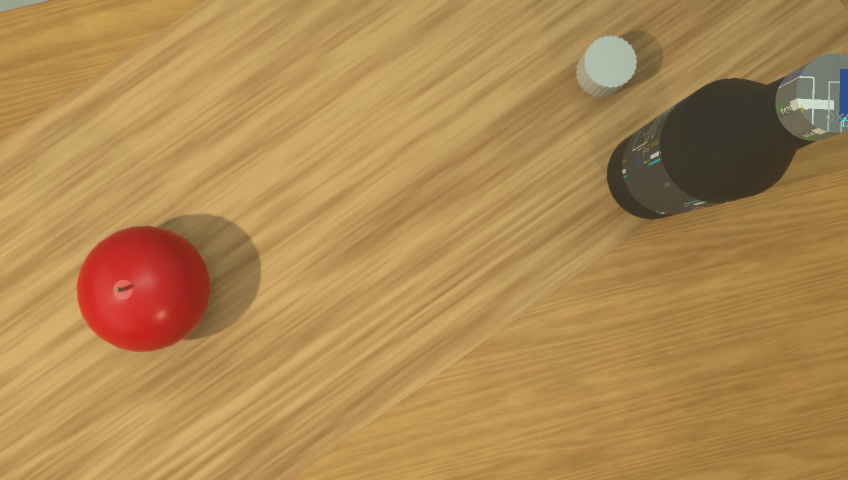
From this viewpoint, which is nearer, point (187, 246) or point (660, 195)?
point (660, 195)

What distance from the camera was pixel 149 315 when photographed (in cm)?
44.5

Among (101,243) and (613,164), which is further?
(613,164)

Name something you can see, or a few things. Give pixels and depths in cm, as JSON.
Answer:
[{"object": "bottle", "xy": [728, 140], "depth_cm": 34.7}]

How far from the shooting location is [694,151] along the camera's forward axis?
1.209ft

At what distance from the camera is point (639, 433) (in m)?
0.511

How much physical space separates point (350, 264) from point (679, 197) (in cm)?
21.5

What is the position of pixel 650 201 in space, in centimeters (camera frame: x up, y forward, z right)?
(2.3, 45.9, 13.5)

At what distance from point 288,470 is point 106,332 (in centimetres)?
14.9

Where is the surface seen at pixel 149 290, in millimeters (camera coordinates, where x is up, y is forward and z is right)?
(-29, 444, -158)

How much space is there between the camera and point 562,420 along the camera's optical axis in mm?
511

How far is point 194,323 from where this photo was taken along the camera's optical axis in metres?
0.471

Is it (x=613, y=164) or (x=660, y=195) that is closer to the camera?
(x=660, y=195)

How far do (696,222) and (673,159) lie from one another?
0.146m

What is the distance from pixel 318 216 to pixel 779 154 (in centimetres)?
29.0

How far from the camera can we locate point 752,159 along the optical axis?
345 mm

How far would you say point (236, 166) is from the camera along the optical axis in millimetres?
518

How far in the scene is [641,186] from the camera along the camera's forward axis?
0.452 m
